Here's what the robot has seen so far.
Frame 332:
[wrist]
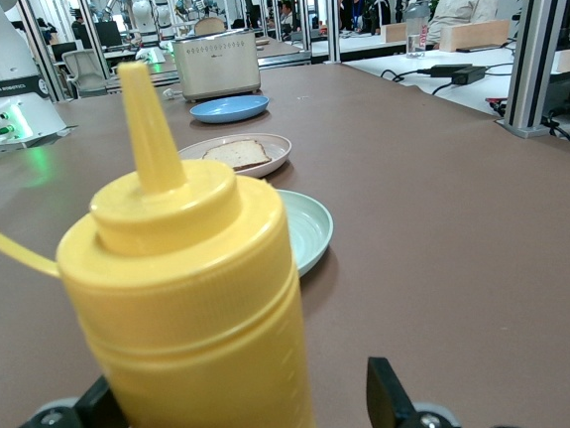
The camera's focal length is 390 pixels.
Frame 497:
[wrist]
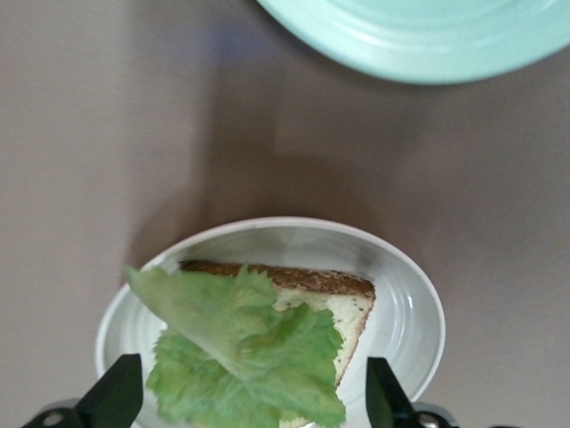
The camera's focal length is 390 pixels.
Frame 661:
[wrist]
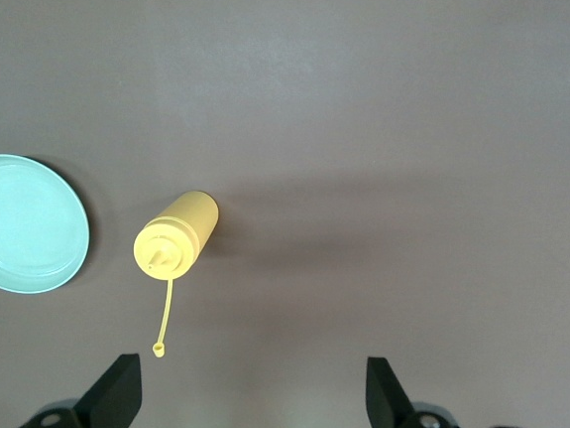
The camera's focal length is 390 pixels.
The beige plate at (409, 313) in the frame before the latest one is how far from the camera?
227 mm

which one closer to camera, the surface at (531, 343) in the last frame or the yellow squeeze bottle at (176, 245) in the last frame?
The yellow squeeze bottle at (176, 245) in the last frame

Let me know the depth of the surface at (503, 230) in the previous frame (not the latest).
221 mm

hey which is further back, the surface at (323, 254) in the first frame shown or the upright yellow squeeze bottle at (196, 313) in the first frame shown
The surface at (323, 254) in the first frame shown

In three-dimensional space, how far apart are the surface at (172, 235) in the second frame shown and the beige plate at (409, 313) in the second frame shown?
144 mm

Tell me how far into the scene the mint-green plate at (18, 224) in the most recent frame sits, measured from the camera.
541 mm

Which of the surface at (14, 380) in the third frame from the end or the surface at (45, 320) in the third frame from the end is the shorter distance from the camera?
The surface at (14, 380) in the third frame from the end

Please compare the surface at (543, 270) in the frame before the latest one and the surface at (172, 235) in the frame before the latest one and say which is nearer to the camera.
The surface at (172, 235) in the frame before the latest one

